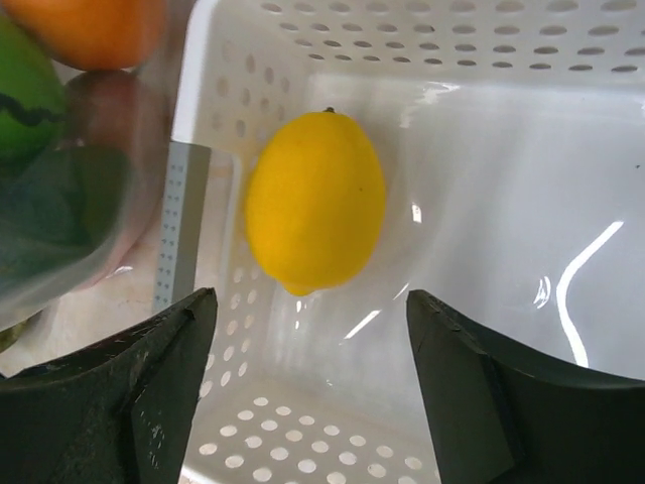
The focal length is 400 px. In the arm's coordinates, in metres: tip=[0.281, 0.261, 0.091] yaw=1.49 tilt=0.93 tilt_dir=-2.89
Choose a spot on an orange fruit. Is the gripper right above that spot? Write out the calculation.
Orange fruit: at (88, 34)
Where the gripper would land: (368, 279)
Offset right in the picture ≈ -0.127 m
Offset up in the picture ≈ 0.125 m
Picture right, in the arm's axes = (cos(yaw), sin(yaw)) = (cos(1.49), sin(1.49)) = (0.081, 0.997)
Picture up, in the arm's axes = (-sin(yaw), cos(yaw)) = (-0.997, 0.081)
Move = offset right × picture right + offset up × picture up = -0.127 × (0.081, 0.997) + 0.125 × (-0.997, 0.081) = (-0.135, -0.116) m
New position = tip + move = (0.281, 0.261) + (-0.135, -0.116) = (0.146, 0.145) m
Length of the move = √((-0.135)² + (-0.116)²) = 0.178 m
Lined up (within 0.02 m)? 0.178 ≥ 0.02, so no
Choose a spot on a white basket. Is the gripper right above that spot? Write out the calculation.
White basket: at (498, 108)
Where the gripper would land: (368, 279)
Offset right in the picture ≈ 0.065 m
Offset up in the picture ≈ 0.087 m
Picture right, in the arm's axes = (cos(yaw), sin(yaw)) = (cos(1.49), sin(1.49)) = (0.081, 0.997)
Picture up, in the arm's axes = (-sin(yaw), cos(yaw)) = (-0.997, 0.081)
Move = offset right × picture right + offset up × picture up = 0.065 × (0.081, 0.997) + 0.087 × (-0.997, 0.081) = (-0.081, 0.072) m
New position = tip + move = (0.281, 0.261) + (-0.081, 0.072) = (0.200, 0.333) m
Length of the move = √((-0.081)² + 0.072²) = 0.108 m
Lined up (within 0.02 m)? 0.108 ≥ 0.02, so no
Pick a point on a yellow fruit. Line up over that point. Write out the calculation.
Yellow fruit: at (314, 209)
Where the gripper would land: (368, 279)
Offset right in the picture ≈ -0.006 m
Offset up in the picture ≈ 0.036 m
Picture right, in the arm's axes = (cos(yaw), sin(yaw)) = (cos(1.49), sin(1.49)) = (0.081, 0.997)
Picture up, in the arm's axes = (-sin(yaw), cos(yaw)) = (-0.997, 0.081)
Move = offset right × picture right + offset up × picture up = -0.006 × (0.081, 0.997) + 0.036 × (-0.997, 0.081) = (-0.036, -0.003) m
New position = tip + move = (0.281, 0.261) + (-0.036, -0.003) = (0.245, 0.258) m
Length of the move = √((-0.036)² + (-0.003)²) = 0.036 m
Lined up to begin with (within 0.02 m)? 0.036 ≥ 0.02, so no
